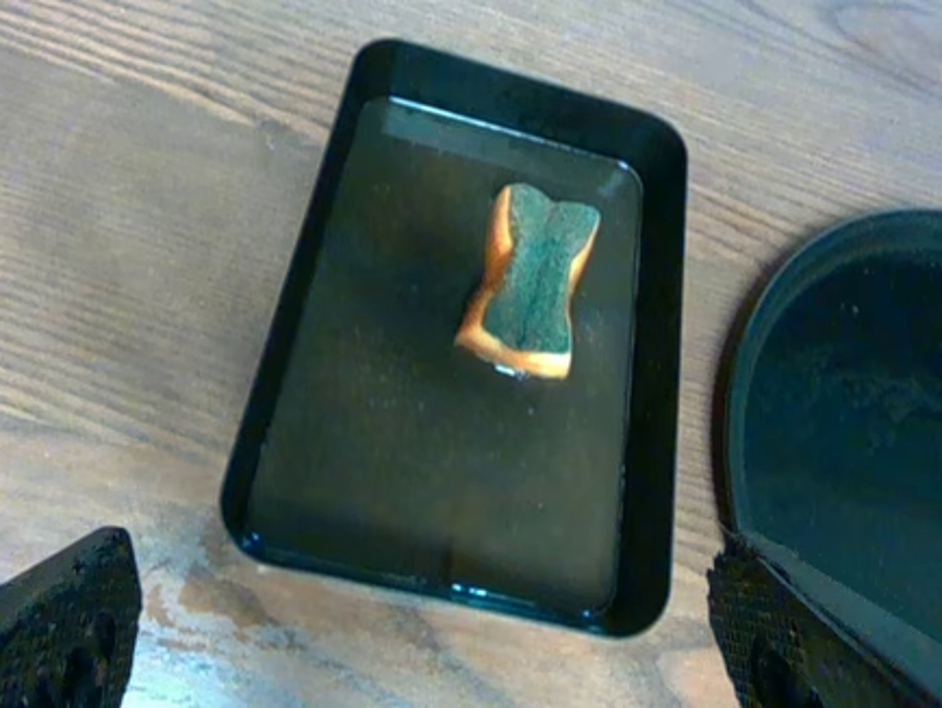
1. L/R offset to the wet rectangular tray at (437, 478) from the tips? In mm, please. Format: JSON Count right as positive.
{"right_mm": 5}
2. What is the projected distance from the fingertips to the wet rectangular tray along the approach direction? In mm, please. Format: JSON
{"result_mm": 189}
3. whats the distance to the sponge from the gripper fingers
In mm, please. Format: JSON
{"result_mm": 242}
